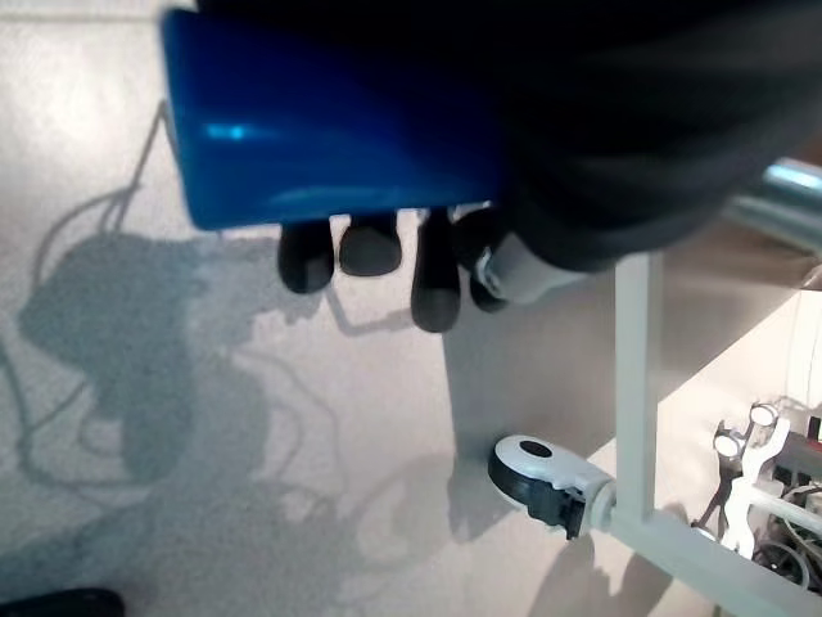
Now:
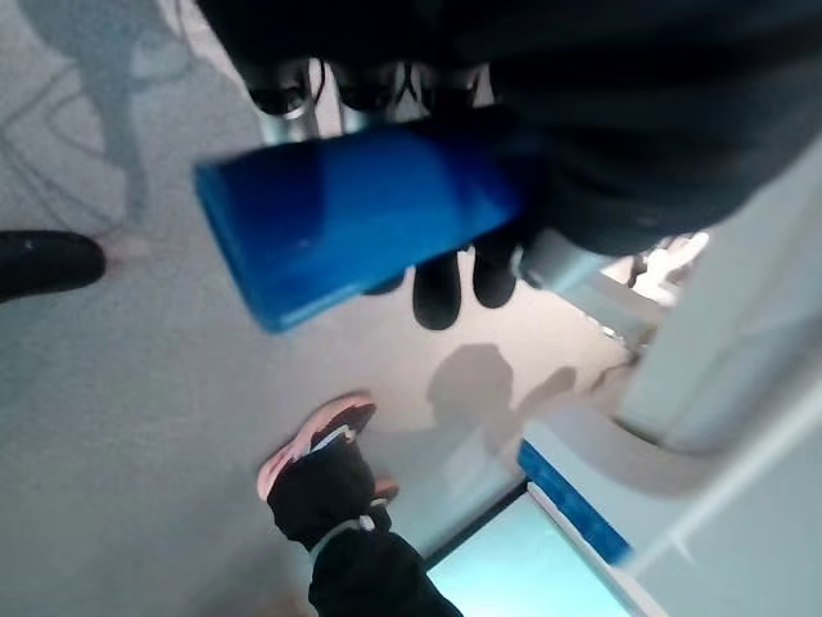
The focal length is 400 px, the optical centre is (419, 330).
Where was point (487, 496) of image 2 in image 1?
out of view
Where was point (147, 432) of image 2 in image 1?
out of view
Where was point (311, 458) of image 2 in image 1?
out of view
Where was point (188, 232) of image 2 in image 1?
[214, 543]
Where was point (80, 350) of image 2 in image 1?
out of view
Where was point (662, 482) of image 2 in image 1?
out of view
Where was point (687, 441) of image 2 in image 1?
out of view
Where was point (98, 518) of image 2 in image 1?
out of view
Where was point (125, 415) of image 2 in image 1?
out of view
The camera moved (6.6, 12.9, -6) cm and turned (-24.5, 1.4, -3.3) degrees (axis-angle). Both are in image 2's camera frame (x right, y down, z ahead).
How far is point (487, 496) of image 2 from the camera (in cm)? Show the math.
Same point in image 1: out of view, so can't triangulate
Depth by eye ≈ 146.5 cm
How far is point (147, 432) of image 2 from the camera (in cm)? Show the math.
Same point in image 1: out of view, so can't triangulate
Depth by eye ≈ 56.5 cm
